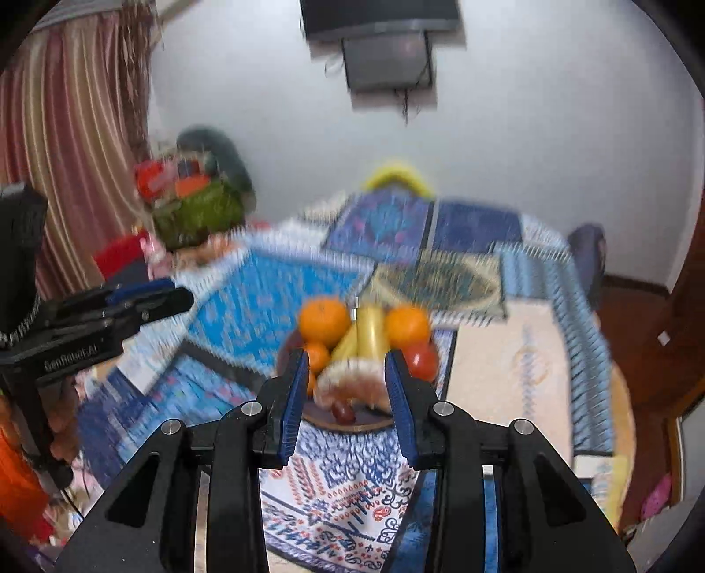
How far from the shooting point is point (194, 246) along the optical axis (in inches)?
55.62

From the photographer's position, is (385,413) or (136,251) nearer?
(385,413)

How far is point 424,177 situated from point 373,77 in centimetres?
56.5

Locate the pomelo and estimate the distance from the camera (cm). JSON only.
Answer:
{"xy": [353, 379], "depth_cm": 24.7}

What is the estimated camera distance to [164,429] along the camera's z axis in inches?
2.43

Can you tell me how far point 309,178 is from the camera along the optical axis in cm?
144.5

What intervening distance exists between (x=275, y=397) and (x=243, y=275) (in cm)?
46.4

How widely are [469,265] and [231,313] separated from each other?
0.437 metres

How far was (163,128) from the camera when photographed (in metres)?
1.453

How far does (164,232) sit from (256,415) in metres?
1.793

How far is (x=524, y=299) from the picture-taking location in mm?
390

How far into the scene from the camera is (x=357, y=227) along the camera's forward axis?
23.46 inches

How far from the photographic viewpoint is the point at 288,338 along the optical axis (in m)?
0.359

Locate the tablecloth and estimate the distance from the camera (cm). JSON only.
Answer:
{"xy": [507, 366], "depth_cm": 28.7}

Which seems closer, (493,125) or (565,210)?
(493,125)

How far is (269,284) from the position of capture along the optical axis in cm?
47.9

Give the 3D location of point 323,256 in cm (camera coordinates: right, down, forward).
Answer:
(-4.2, -7.2, 54.9)

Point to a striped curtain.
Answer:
(66, 154)

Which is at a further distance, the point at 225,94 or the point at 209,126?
the point at 209,126

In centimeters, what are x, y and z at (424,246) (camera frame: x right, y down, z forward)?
(16.8, -9.6, 54.8)
